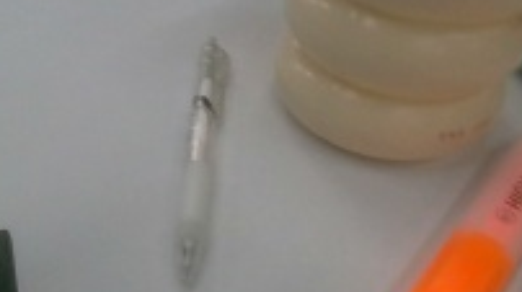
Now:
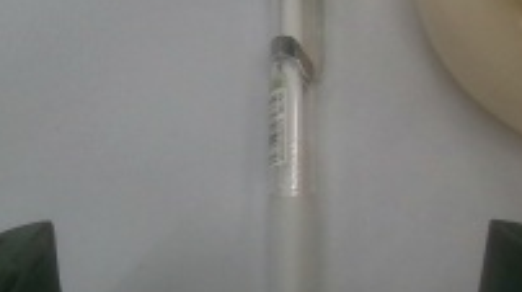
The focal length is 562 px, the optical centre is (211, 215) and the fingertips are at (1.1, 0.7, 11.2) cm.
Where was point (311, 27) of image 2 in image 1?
[216, 96]
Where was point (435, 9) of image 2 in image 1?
[291, 95]
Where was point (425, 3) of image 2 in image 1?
[285, 96]
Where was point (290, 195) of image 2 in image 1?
[196, 160]
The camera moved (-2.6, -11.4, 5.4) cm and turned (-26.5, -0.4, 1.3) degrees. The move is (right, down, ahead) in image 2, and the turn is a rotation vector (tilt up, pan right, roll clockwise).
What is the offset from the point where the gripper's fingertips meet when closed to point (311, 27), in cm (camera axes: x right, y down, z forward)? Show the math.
Match in image 1: (216, 96)
Lens distortion: small
With the camera's turn undone = (216, 96) rotated by (26.5, 0.4, -1.3) degrees = (215, -231)
Disparity in y = -231 - 27 = -258 px
Pixels from centre = -231 - 215 = -446 px
Depth = (focal length * move down - pixels from centre * move ahead) / disparity = (562 * (-11.4) - (-446) * 5.4) / (-258) = (-6406.8 - (-2408.4)) / (-258) = -3998.4 / (-258) = 15.5 cm
Right of the camera = (x - centre x) * depth / focal length = (311 - 211) * 15.5 / 562 = 2.8 cm
Down from the camera = (y - centre y) * depth / focal length = (27 - 215) * 15.5 / 562 = -5.2 cm
From the fingertips = (right, down, depth) - fingertips = (2.8, -5.2, 15.5) - (1.1, 0.7, 11.2) = (1.7, -5.9, 4.3) cm
If I closed now, would that point be between the fingertips? no
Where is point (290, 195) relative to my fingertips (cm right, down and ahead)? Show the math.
Match in image 1: (196, 160)
Lens distortion: small
With the camera's turn undone = (196, 160) rotated by (26.5, 0.4, -1.3) degrees = (193, -137)
Disparity in y = -137 - 195 = -332 px
Pixels from centre = -137 - 215 = -352 px
Depth = (focal length * move down - pixels from centre * move ahead) / disparity = (562 * (-11.4) - (-352) * 5.4) / (-332) = (-6406.8 - (-1900.8)) / (-332) = -4506 / (-332) = 13.6 cm
Right of the camera = (x - centre x) * depth / focal length = (290 - 211) * 13.6 / 562 = 1.9 cm
Down from the camera = (y - centre y) * depth / focal length = (195 - 215) * 13.6 / 562 = -0.5 cm
From the fingertips = (right, down, depth) - fingertips = (1.9, -0.5, 13.6) - (1.1, 0.7, 11.2) = (0.8, -1.2, 2.4) cm
If I closed now, would that point be between the fingertips? no
